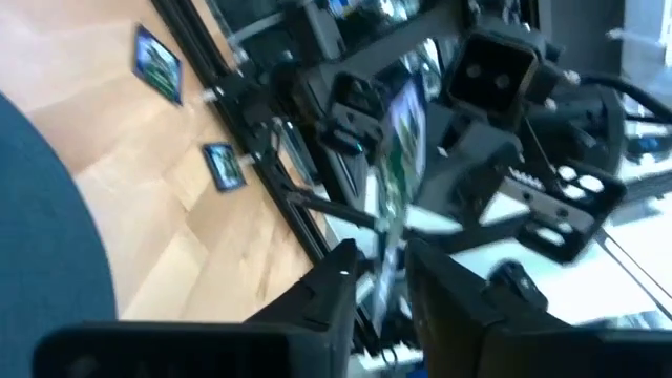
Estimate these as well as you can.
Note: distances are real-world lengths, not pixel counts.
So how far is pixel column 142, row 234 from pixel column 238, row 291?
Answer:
around 14.3 cm
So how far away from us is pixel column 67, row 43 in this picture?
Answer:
around 28.0 cm
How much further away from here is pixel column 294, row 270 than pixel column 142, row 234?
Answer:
around 27.4 cm
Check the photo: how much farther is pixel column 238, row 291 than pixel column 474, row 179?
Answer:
around 19.8 cm
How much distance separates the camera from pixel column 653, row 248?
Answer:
around 266.0 cm
